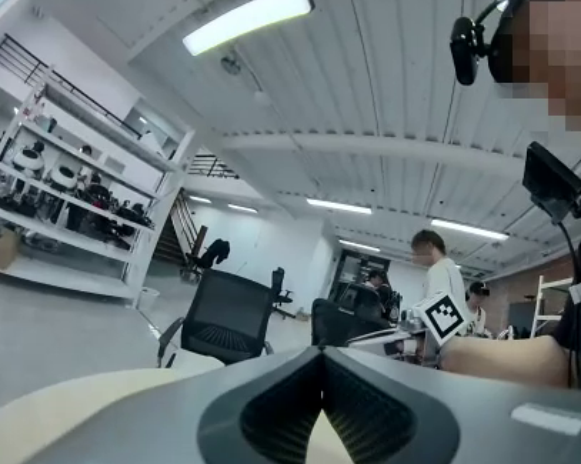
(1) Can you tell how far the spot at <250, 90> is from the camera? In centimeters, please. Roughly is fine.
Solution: 228cm
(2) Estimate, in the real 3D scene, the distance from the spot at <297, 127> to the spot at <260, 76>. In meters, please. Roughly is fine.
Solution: 0.83m
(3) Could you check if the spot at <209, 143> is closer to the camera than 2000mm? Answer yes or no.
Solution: no
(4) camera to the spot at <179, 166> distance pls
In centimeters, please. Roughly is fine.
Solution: 277cm
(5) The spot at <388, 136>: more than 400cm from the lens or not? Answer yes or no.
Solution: no
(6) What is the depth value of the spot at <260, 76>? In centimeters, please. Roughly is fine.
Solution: 203cm
